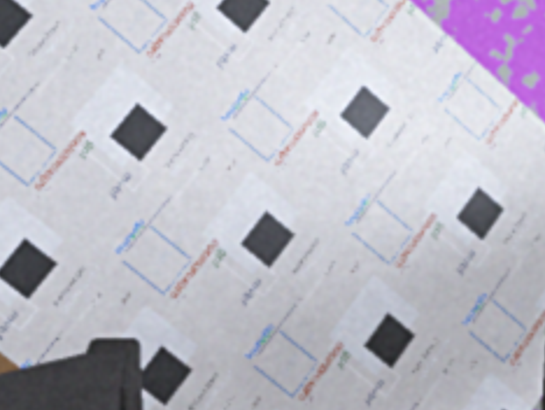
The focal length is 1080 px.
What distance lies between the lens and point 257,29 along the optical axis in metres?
0.42

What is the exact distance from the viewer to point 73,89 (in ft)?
1.33

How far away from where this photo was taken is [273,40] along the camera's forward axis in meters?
0.43

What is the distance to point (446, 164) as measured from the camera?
0.45 m

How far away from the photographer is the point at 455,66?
17.65 inches

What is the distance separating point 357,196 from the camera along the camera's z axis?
43.6 cm

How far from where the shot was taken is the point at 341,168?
43.4 cm
